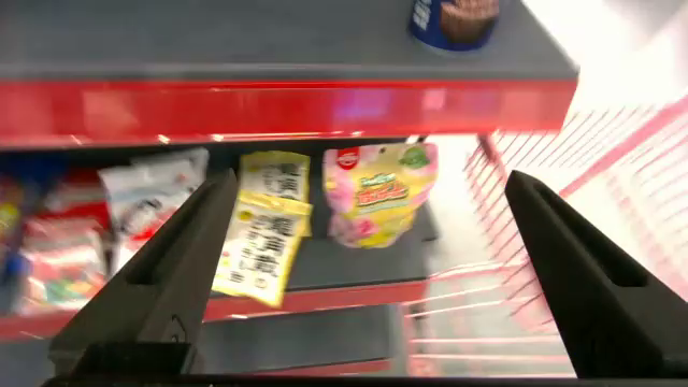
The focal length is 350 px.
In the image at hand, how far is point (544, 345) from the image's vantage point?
40.73 inches

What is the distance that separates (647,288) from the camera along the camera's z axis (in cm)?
7.7

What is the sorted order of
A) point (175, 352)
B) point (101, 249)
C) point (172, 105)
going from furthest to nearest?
point (101, 249) > point (172, 105) > point (175, 352)

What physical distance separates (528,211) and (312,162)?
2.009 feet

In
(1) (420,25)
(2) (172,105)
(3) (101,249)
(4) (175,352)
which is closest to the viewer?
(4) (175,352)

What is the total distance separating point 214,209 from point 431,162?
1.490ft

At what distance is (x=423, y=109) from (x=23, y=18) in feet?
0.927

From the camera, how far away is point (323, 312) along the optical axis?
96.3 centimetres

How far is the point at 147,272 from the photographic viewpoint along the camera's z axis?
0.081 m

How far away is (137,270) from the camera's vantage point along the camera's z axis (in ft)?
0.260

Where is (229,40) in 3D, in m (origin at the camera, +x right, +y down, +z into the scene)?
(-0.077, -0.107, 0.241)

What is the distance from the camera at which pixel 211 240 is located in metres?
0.102

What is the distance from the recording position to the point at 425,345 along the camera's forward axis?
1.004 metres

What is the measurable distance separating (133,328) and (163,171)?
604 mm

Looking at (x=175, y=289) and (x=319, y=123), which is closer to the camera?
(x=175, y=289)

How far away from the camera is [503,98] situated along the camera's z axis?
0.837 ft

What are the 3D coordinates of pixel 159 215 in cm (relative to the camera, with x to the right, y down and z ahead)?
(-29.8, 3.4, 57.4)

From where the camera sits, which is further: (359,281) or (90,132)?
(359,281)

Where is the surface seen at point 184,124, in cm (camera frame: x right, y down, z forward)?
(-10.1, -4.6, 22.5)

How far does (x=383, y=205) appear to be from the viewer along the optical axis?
55.2cm

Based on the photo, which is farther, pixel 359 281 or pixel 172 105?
pixel 359 281

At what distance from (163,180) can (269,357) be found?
0.536m

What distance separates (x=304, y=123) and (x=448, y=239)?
1105mm
